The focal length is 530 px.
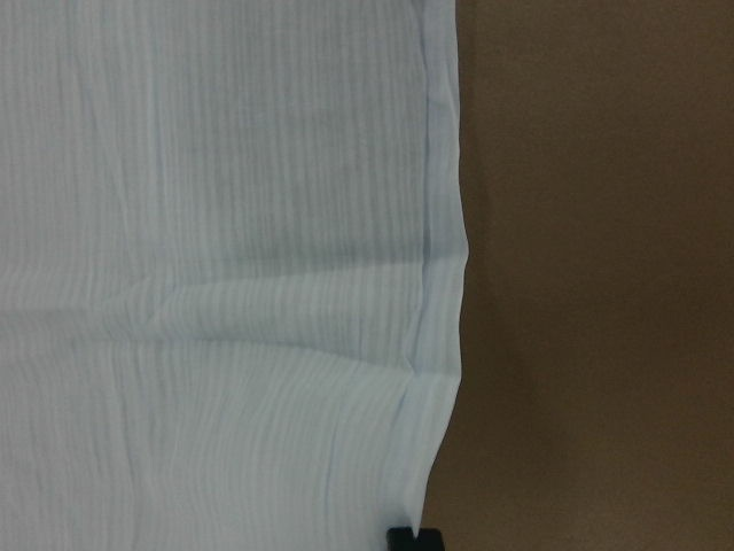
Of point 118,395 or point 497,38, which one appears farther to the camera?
point 118,395

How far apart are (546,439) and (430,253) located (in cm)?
8.7

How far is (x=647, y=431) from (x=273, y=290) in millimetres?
160

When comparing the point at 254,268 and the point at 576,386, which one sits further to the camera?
the point at 254,268

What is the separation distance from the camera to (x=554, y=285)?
0.684ft

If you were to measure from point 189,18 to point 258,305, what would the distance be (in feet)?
0.419

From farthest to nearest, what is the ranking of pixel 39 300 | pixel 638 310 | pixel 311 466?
pixel 39 300 → pixel 311 466 → pixel 638 310

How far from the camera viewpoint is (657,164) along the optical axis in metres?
0.200

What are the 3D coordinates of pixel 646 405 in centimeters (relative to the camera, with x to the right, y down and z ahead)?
(10.7, 5.1, 20.5)

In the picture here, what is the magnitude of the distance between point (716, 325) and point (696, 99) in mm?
85

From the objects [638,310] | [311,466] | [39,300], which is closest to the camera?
[638,310]

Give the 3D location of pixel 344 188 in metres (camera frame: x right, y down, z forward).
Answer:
(-0.010, -0.035, 0.221)

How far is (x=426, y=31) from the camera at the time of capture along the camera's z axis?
0.696ft

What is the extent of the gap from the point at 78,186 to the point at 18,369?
0.301ft

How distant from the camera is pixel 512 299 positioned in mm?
212

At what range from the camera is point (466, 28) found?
0.210m

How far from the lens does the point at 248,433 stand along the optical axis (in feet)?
0.765

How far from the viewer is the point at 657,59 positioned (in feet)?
0.652

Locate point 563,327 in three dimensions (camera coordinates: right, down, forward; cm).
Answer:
(7.7, 2.1, 20.9)

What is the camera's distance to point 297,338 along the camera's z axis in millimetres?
227

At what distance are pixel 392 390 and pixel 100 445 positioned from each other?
141 millimetres

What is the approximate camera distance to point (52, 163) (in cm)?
24.3
